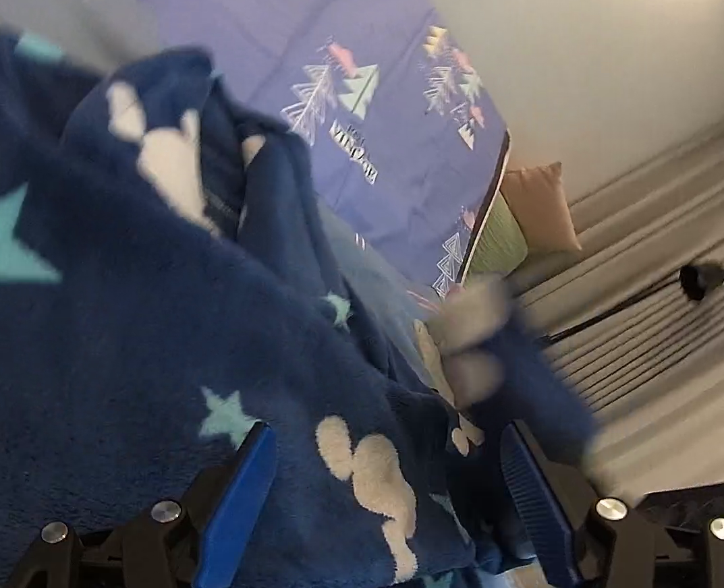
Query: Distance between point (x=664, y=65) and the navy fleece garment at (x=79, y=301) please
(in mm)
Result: About 1913 mm
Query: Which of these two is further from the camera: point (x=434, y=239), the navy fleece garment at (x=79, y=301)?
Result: Point (x=434, y=239)
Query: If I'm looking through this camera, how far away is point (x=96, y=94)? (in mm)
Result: About 123 mm
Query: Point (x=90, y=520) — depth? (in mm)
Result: About 74 mm
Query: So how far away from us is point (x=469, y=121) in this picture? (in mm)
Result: About 1138 mm
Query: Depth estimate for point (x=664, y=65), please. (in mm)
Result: About 1154 mm
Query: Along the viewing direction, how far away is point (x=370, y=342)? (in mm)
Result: About 277 mm
